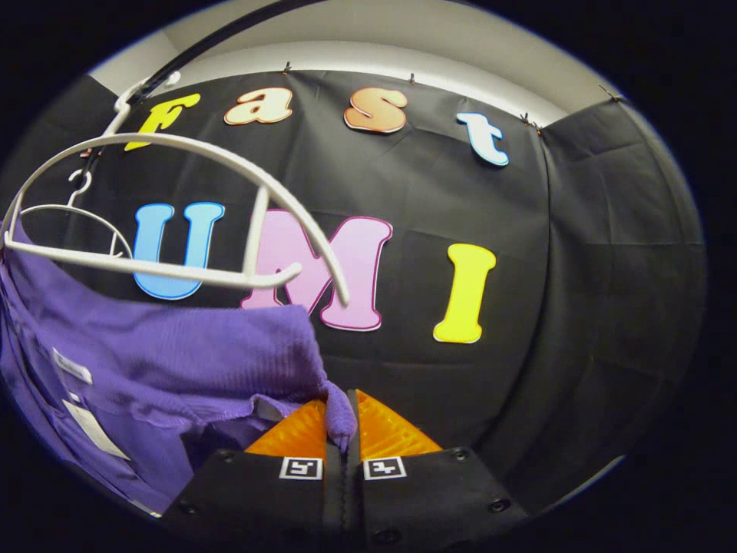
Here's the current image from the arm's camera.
> Estimate the real-world distance between the point at (302, 301) and the point at (539, 382).
Around 31.5 inches, point to point.
> For this image, determine the depth of the point at (302, 301).
It's about 22.0 inches away.
> From where this photo was taken, how far away is the point at (416, 464)?
2.3 inches.
